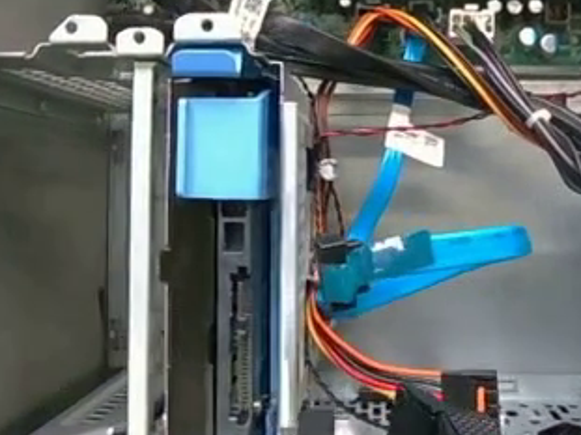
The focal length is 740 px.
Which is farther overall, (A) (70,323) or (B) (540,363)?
(B) (540,363)

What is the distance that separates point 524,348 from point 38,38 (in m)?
0.245

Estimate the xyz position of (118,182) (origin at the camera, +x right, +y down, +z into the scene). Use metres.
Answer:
(-0.080, -0.017, 0.356)

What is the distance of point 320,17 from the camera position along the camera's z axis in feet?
1.074

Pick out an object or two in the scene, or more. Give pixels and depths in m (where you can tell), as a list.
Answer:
- disk (219,322): 0.199 m
- blue handle (221,142): 0.192 m
- blue data cable (423,252)

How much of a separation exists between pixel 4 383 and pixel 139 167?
9.6cm

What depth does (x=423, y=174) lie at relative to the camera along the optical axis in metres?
0.343

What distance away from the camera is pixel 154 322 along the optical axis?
20.3cm

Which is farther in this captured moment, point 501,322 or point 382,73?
point 501,322

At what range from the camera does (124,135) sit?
0.352 metres

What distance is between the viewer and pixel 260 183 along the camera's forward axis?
19.4 cm

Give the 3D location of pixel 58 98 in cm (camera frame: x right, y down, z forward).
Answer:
(-8.8, -4.6, 28.6)

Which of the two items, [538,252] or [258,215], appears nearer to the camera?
[258,215]

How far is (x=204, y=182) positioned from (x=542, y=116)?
136 mm

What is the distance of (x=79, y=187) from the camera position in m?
0.319

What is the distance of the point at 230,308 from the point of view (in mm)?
199

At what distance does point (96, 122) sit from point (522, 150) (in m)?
0.195

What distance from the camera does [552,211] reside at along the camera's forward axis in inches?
13.29
